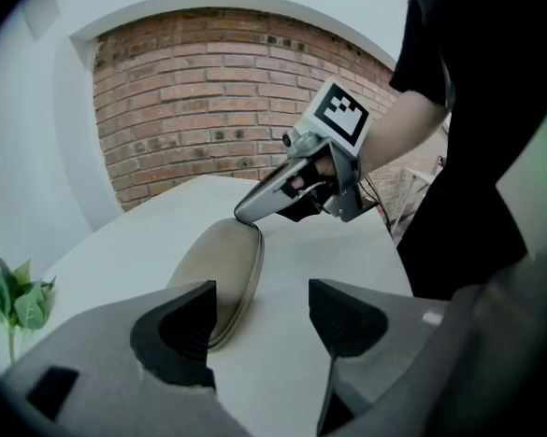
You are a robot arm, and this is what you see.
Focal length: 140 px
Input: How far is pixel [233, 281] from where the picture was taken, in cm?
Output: It's about 11.4 cm away.
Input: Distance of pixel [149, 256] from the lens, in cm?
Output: Its depth is about 17.0 cm.
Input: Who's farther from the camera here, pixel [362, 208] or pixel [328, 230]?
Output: Pixel [328, 230] is farther.
